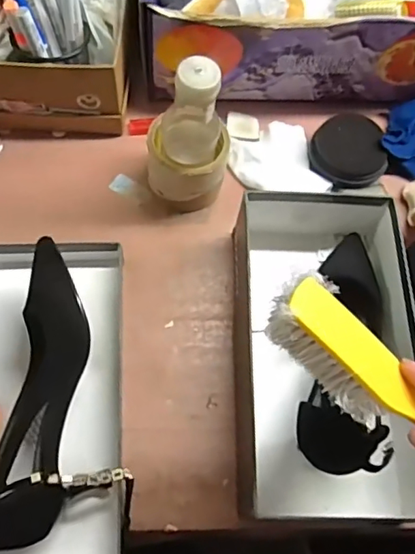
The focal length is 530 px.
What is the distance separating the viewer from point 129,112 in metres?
0.665

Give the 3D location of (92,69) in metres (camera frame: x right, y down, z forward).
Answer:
(-0.128, -0.230, 0.574)

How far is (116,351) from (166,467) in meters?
0.122

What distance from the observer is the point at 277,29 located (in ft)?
1.844

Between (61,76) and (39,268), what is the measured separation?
0.234 metres

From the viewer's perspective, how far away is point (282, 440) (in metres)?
0.522

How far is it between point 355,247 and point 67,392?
33.1 cm

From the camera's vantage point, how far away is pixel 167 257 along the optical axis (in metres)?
0.595

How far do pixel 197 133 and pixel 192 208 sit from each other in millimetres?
99

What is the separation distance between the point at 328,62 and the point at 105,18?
0.956 ft

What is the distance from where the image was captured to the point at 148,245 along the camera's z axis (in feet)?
1.965

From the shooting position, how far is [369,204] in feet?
1.837

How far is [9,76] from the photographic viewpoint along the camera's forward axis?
580mm

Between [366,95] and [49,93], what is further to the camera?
[366,95]

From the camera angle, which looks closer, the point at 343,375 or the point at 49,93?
the point at 343,375

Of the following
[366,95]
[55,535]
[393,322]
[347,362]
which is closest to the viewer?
[347,362]

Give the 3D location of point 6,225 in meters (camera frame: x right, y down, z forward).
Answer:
(-0.224, -0.057, 0.584)

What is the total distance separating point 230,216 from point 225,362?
0.553 ft

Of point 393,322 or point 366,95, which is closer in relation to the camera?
point 393,322

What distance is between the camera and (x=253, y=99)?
68.9 centimetres

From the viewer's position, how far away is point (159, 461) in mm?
515

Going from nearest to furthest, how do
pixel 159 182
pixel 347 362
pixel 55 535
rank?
pixel 347 362, pixel 55 535, pixel 159 182

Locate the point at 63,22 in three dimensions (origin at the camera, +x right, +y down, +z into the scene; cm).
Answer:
(-15.9, -28.2, 57.0)
